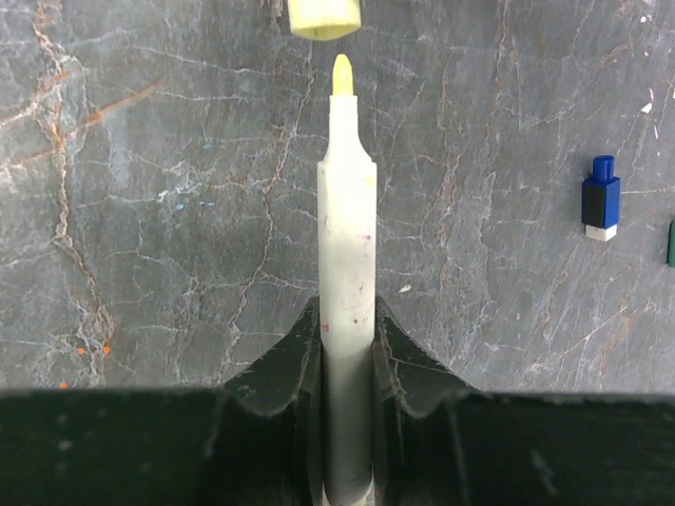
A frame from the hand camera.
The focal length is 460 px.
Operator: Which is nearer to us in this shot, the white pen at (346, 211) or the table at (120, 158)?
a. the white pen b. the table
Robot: a.
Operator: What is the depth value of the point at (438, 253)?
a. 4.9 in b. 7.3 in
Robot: b.
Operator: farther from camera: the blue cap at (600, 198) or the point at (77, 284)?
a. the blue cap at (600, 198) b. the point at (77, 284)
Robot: a.
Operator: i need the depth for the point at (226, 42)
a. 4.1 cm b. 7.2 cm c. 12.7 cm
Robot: c.
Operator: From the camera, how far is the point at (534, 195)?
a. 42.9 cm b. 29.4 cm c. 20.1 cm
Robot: c.
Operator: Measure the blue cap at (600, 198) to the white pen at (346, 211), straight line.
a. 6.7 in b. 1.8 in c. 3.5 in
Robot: a.
